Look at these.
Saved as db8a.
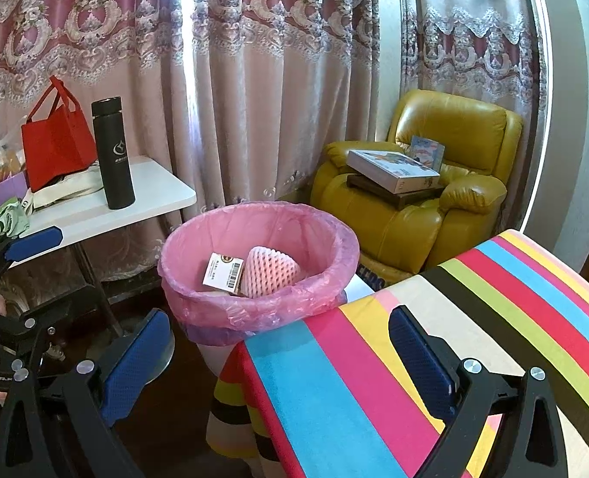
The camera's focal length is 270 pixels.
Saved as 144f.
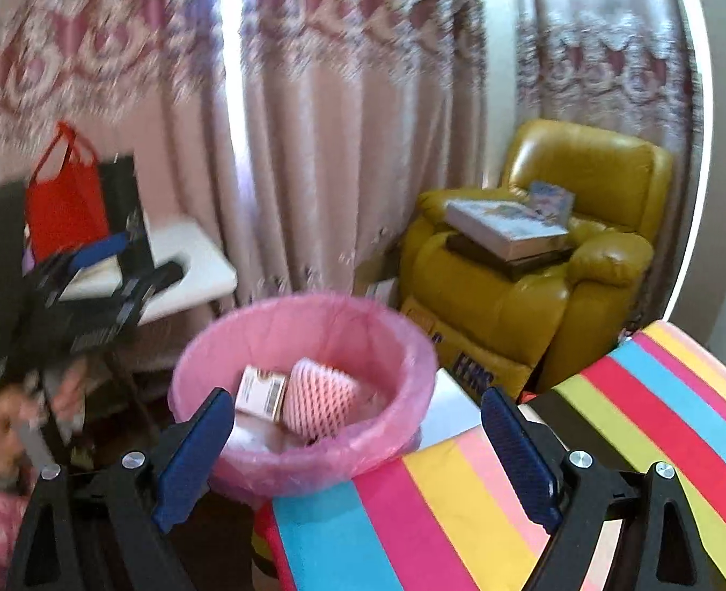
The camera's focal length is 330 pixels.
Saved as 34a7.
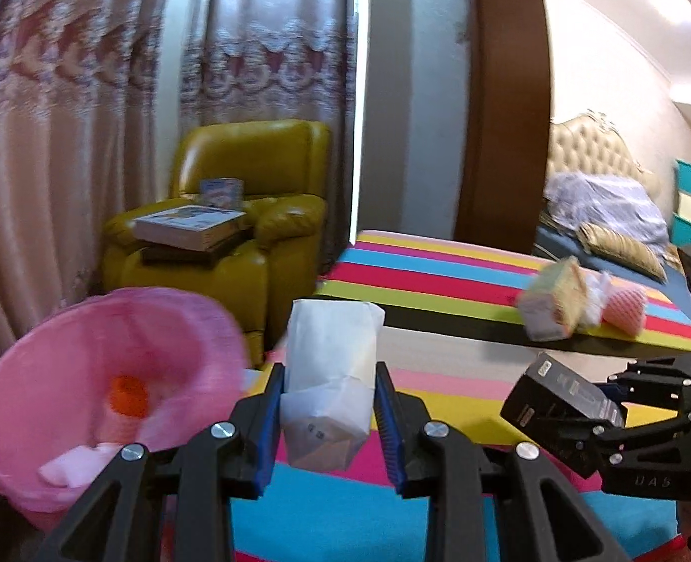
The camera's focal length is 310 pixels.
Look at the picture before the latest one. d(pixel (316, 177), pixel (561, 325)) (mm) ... 912
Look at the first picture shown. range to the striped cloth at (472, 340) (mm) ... 232
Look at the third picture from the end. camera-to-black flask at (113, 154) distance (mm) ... 413
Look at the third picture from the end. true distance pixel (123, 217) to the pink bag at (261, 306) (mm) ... 382
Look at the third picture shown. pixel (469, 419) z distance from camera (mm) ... 199
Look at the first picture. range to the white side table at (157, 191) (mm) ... 563
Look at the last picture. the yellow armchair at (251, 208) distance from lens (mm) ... 1378
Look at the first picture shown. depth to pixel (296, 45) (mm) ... 1058
